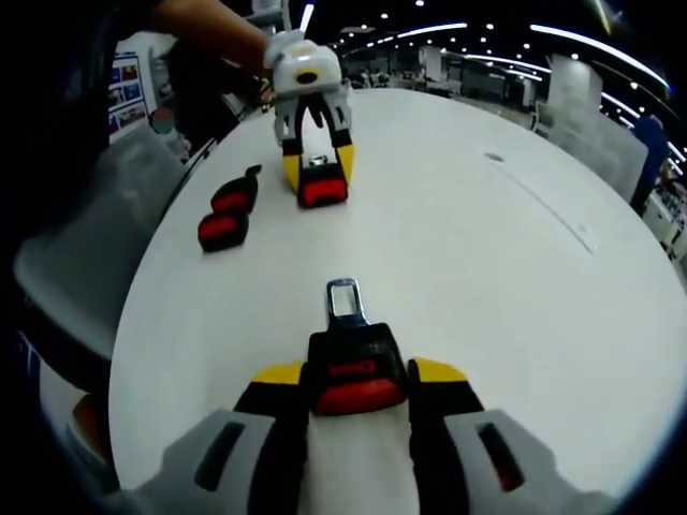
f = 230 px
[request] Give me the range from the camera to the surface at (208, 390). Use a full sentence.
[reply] From the viewpoint of this photo, the surface at (208, 390) is 11 centimeters away.
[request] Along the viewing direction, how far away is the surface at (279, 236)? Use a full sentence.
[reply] The z-distance from the camera to the surface at (279, 236) is 21 centimeters.
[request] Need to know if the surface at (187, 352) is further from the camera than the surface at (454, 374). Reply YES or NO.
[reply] YES
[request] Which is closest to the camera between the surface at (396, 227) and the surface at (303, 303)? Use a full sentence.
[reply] Depth-wise, of the surface at (396, 227) and the surface at (303, 303), the nearer is the surface at (303, 303).
